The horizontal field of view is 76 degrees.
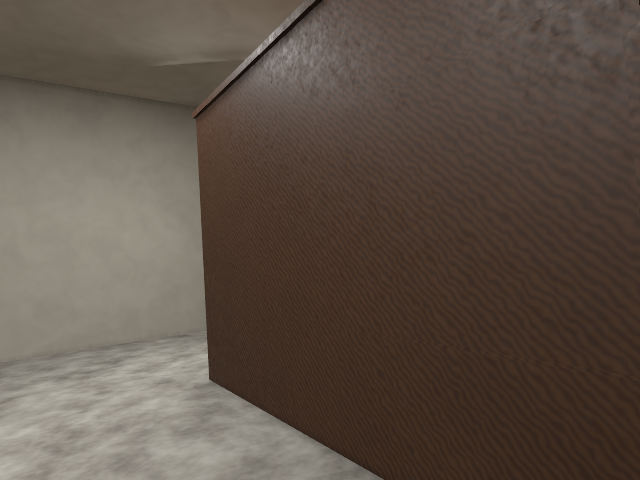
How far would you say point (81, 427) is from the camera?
2.554 metres

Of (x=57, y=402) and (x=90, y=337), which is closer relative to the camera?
(x=57, y=402)

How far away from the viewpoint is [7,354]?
4687 millimetres

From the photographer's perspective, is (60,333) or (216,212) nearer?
(216,212)

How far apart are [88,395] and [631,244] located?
11.796 ft

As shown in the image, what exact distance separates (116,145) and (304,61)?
4.287m

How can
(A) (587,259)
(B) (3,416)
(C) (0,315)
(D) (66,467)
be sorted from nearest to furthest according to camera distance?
(A) (587,259) < (D) (66,467) < (B) (3,416) < (C) (0,315)

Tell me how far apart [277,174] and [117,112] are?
4213 millimetres

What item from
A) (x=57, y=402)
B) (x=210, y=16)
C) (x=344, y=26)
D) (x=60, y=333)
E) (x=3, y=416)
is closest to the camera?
(x=344, y=26)

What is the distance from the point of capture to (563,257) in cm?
113.9

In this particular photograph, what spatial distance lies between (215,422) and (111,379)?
5.476 feet

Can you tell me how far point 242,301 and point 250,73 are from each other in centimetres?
152.7

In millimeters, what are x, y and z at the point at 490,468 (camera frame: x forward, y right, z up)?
(1339, 556, -746)

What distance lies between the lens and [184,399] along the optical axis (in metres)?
2.966

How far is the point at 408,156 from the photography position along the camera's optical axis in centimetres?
158.9

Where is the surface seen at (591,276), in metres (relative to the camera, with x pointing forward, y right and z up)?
(1.084, 0.717, -0.096)

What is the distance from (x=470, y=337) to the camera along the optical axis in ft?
4.549

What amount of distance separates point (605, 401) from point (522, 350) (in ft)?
0.768

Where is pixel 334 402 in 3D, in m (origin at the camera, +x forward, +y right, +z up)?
(2.021, 0.071, -0.800)

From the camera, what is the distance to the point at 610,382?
1055mm

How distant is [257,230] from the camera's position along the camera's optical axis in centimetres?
264.7

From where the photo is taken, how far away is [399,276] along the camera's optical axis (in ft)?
5.396

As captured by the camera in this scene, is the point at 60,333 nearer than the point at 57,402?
No
